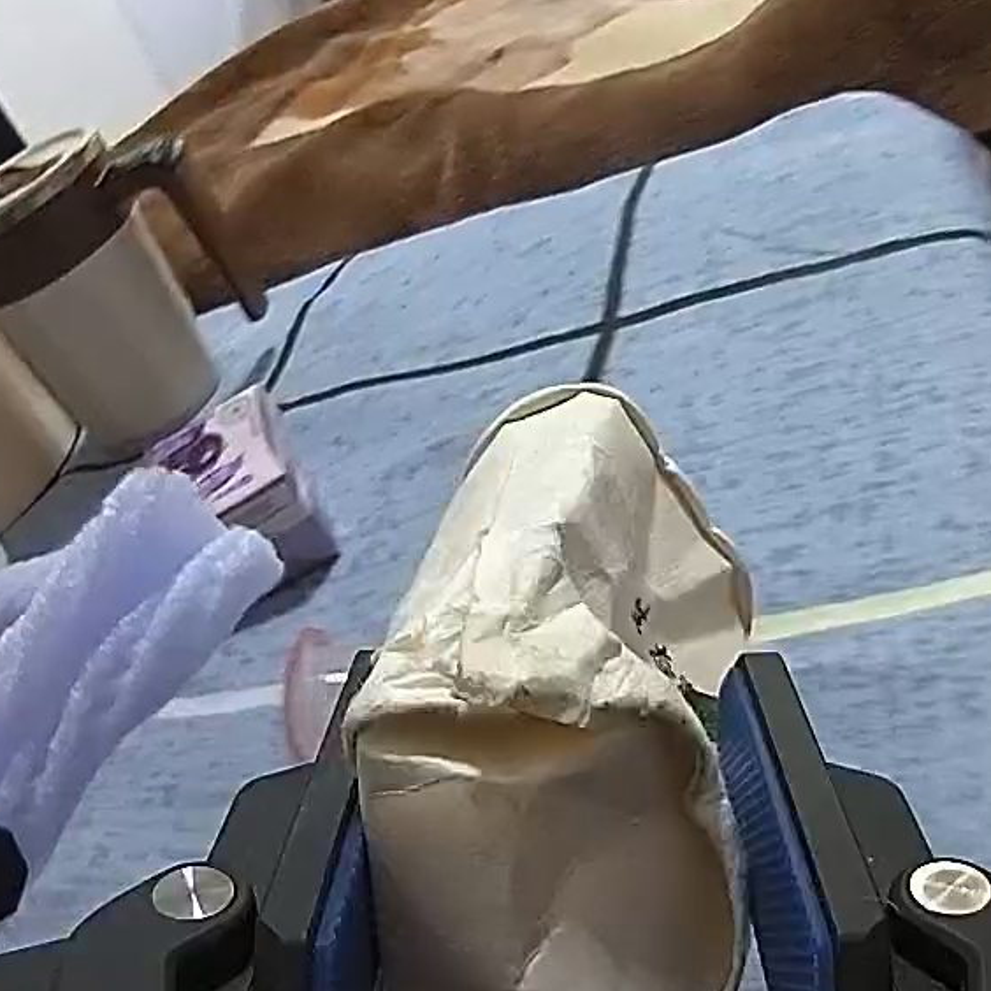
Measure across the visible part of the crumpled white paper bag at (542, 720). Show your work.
Physical span ~ 3.3 cm
Opposite edges: (338, 717), (705, 723)
Apparent span = sqrt((705 - 338)**2 + (723 - 717)**2) = 367 px
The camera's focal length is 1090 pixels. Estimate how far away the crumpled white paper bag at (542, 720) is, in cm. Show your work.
Distance = focal length * physical span / apparent span = 1090 * 3.3 / 367 = 9.8 cm
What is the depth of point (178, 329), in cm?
46.8
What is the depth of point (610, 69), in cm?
76.2
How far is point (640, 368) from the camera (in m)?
0.35
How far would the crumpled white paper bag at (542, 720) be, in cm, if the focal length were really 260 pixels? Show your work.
Distance = focal length * physical span / apparent span = 260 * 3.3 / 367 = 2.3 cm
